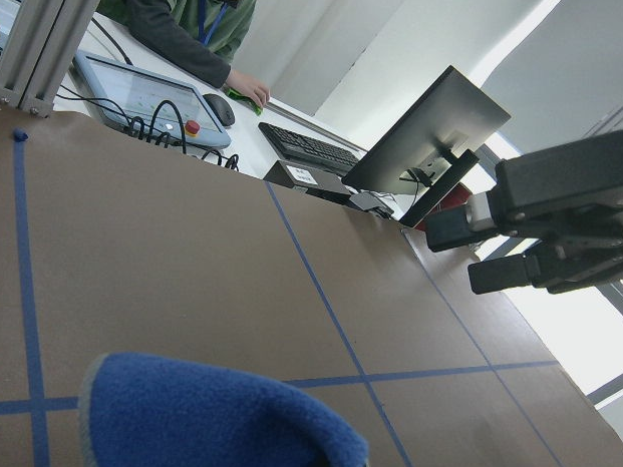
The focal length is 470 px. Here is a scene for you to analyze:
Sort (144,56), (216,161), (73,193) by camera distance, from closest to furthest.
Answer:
(73,193)
(216,161)
(144,56)

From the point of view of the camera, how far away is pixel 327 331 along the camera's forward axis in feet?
2.103

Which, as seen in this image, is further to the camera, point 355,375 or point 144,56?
point 144,56

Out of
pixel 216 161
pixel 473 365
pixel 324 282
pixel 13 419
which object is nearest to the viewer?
pixel 13 419

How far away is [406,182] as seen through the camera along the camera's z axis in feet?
3.854

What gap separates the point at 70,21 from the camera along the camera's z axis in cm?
50.3

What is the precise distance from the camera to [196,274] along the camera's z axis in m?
0.554

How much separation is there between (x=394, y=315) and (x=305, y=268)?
0.190 m

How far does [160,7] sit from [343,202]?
66.8cm

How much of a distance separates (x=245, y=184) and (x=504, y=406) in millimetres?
594

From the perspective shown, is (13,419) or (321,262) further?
(321,262)

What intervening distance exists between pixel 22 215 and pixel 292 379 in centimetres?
32.8

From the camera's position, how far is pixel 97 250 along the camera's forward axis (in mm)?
483

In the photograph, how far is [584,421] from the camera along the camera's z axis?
100.4cm

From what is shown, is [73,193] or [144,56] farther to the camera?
[144,56]

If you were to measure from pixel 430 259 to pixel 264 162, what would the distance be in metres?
0.467

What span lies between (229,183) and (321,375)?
1.138ft

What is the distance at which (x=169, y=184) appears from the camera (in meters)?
0.647

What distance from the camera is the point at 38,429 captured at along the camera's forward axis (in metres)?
0.330

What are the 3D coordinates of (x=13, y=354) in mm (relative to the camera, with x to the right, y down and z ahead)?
(-229, 93, 356)

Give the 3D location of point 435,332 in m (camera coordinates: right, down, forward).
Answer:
(0.227, 0.180, 0.853)

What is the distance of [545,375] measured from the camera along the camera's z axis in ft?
3.467

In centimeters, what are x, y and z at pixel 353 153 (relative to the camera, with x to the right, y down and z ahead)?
(15.4, -29.2, 170.5)
